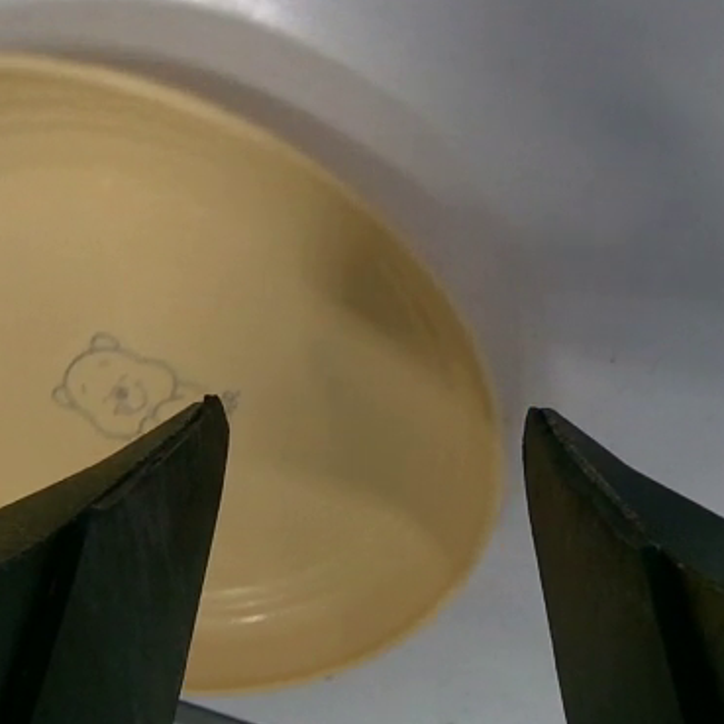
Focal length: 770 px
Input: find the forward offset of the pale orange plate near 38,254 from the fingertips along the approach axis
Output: 2 in
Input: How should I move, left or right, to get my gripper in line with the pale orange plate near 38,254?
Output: left
